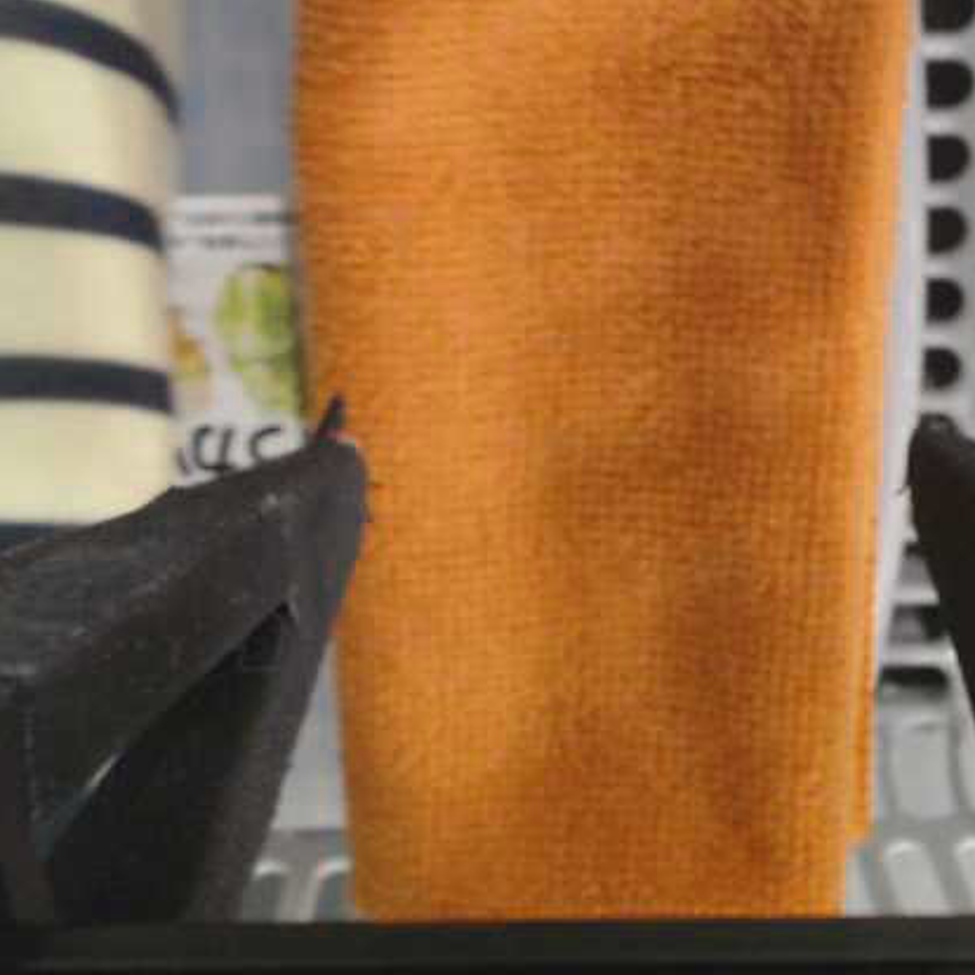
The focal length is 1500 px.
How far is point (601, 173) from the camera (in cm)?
17.3
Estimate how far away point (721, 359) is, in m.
0.177
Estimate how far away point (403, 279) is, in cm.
17.4
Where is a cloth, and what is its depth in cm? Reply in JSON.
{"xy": [604, 387], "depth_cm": 18.0}
